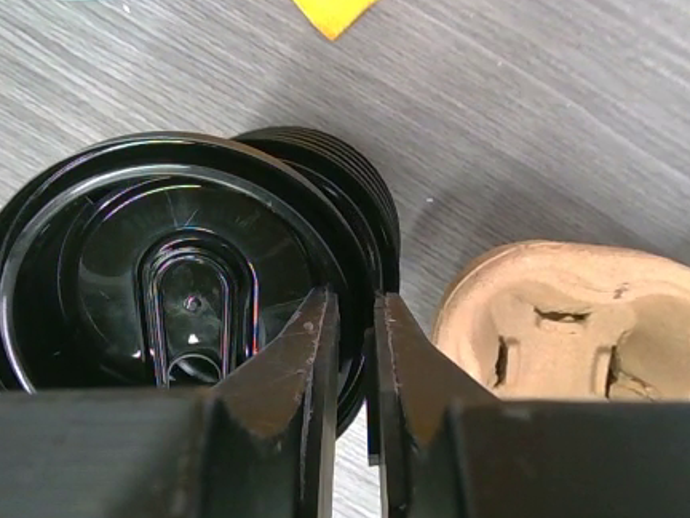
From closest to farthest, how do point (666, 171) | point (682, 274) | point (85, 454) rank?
1. point (85, 454)
2. point (682, 274)
3. point (666, 171)

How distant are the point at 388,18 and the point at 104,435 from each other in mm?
254

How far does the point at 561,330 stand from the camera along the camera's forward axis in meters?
0.247

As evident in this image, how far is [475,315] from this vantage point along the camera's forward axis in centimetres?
21.2

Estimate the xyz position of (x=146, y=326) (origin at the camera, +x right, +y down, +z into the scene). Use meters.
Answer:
(-0.048, 0.016, 0.153)

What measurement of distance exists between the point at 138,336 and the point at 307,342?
6.7 cm

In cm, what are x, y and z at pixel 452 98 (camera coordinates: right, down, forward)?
(4.6, -6.8, 26.2)

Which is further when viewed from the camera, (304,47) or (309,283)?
(304,47)

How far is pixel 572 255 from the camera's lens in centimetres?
20.2

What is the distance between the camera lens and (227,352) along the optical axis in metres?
0.155

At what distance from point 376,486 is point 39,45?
0.808ft

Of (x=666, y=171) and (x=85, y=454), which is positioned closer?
(x=85, y=454)

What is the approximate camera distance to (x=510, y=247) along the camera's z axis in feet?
0.691

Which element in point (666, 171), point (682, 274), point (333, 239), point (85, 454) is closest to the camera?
point (85, 454)

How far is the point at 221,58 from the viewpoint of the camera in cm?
26.7

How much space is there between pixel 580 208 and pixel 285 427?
0.752 feet

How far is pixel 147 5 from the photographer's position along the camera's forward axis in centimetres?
26.7

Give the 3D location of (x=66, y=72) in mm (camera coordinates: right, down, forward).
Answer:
(-122, -81, 273)

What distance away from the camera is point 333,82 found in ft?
0.870

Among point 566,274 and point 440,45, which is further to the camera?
point 440,45

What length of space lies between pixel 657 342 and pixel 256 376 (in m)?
0.191

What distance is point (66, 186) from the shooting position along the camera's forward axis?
131 mm

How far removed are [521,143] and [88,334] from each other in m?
0.187
